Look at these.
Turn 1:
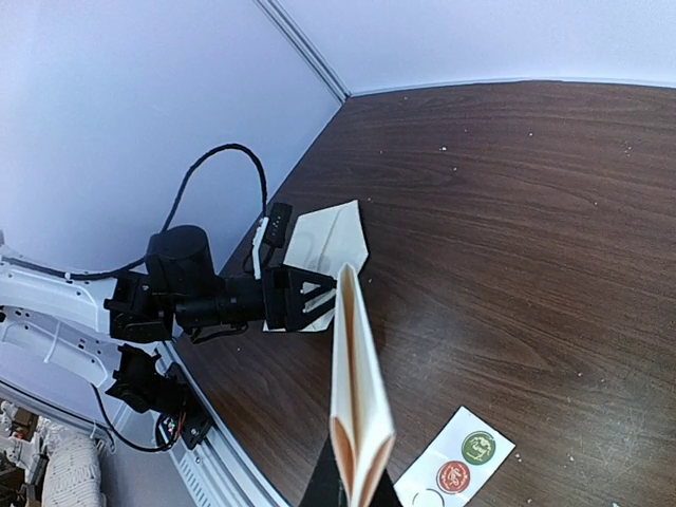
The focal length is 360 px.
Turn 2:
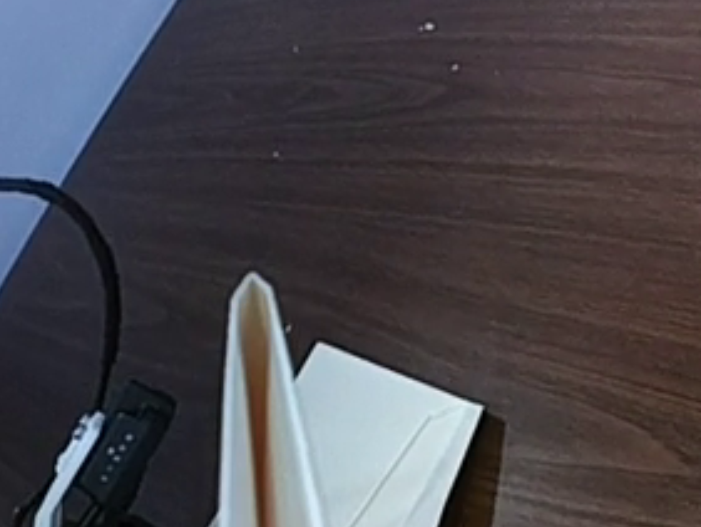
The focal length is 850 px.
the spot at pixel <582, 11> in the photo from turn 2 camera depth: 0.501 m
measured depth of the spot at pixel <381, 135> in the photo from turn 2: 0.544 m
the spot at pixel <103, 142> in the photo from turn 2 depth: 0.761 m
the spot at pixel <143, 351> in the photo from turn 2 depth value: 0.568 m
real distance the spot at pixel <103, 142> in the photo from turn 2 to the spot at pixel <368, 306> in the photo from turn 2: 0.399 m
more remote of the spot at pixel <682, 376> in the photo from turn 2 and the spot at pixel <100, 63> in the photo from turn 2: the spot at pixel <100, 63> in the photo from turn 2
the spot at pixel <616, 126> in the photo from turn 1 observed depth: 0.355 m
